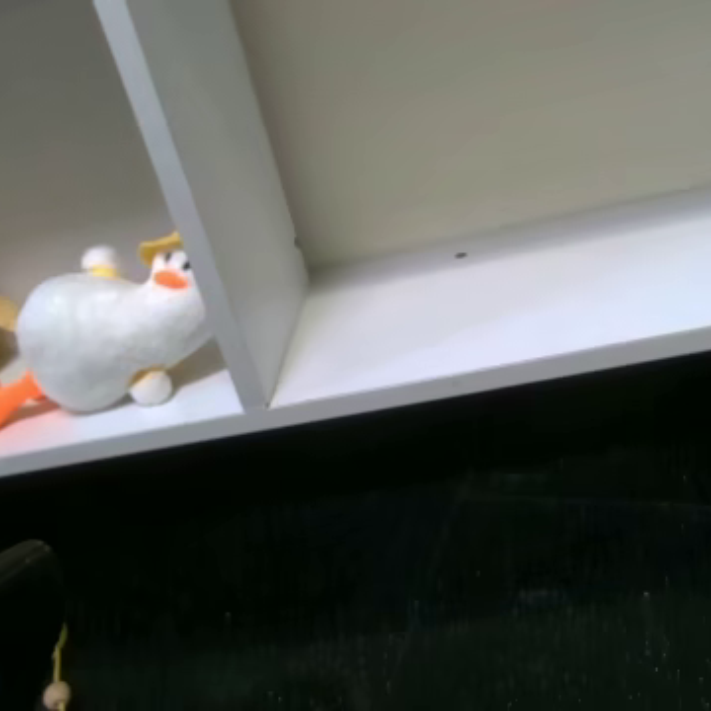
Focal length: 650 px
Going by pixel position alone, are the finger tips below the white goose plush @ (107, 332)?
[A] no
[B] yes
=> B
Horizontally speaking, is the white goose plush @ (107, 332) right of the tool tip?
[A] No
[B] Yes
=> A
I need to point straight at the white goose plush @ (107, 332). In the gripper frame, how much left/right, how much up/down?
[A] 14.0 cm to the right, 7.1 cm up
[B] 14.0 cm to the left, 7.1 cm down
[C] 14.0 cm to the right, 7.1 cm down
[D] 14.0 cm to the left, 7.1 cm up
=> B
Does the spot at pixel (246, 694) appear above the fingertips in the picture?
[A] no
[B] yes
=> A
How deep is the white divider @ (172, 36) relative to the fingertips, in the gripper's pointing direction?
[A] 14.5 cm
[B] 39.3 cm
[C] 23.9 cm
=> C
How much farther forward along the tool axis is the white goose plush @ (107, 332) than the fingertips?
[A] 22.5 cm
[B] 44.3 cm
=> A
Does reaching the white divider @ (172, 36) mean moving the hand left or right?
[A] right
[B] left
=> B
